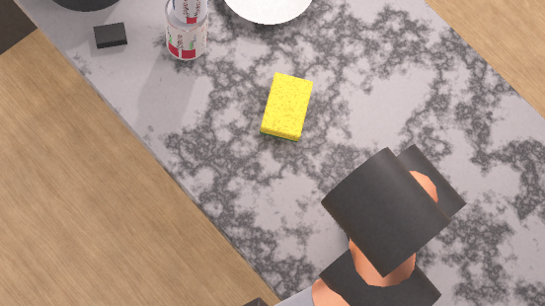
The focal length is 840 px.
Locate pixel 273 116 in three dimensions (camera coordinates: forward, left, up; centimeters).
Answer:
(133.1, -0.2, 5.7)

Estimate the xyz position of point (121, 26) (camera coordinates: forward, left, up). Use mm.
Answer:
(1361, 245, 206)

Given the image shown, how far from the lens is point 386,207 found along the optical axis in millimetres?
888

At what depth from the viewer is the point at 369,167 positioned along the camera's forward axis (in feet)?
2.95

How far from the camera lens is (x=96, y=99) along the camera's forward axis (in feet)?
7.05

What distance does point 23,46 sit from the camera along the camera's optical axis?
217.3cm

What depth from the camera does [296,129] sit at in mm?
1328

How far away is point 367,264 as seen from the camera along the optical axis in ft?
3.07

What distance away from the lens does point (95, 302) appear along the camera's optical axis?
2000mm

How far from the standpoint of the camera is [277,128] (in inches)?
52.18

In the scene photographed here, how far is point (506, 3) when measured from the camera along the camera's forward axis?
234.9cm
